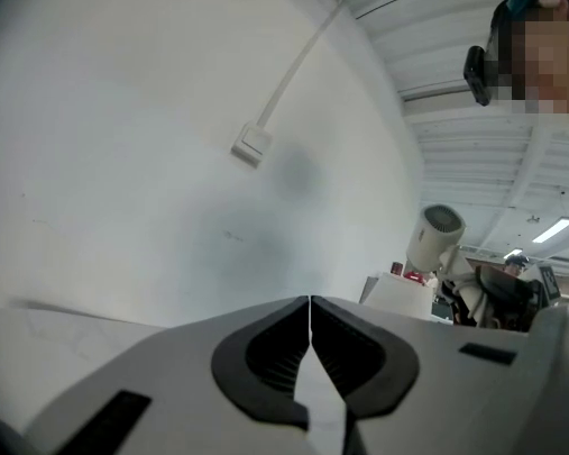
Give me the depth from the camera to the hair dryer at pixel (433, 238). Estimated at 18.7 centimeters.
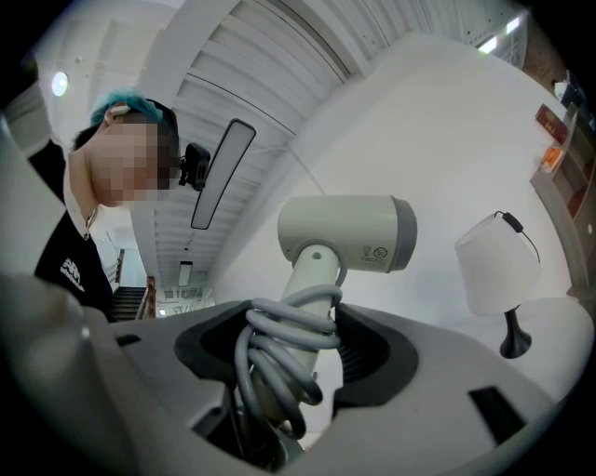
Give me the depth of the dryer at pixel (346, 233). Estimated at 10.1 centimeters.
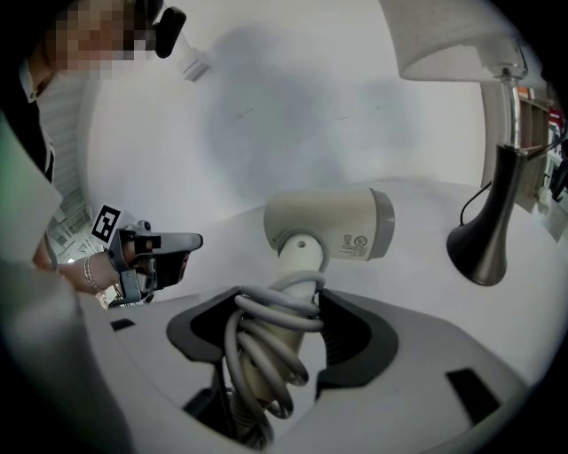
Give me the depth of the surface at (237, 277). Estimated at 28.2 centimeters.
